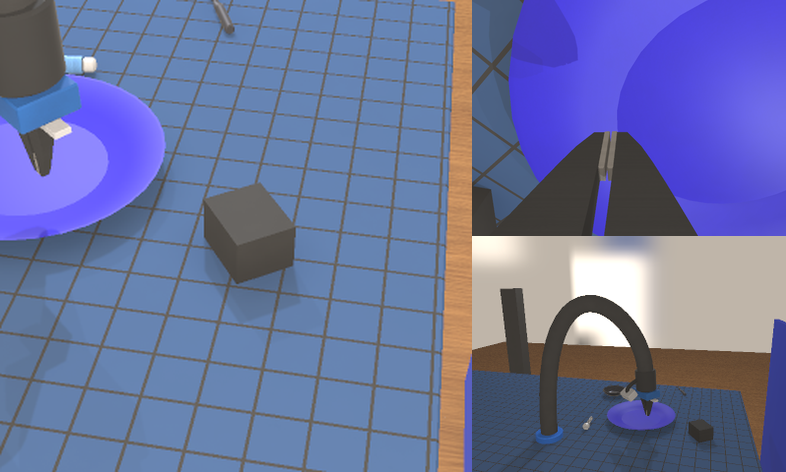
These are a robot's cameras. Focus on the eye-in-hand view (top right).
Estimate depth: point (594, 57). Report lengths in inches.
about 4.8 inches
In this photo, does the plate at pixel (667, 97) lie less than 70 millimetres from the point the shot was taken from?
no
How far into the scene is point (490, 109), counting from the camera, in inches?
about 6.1 inches
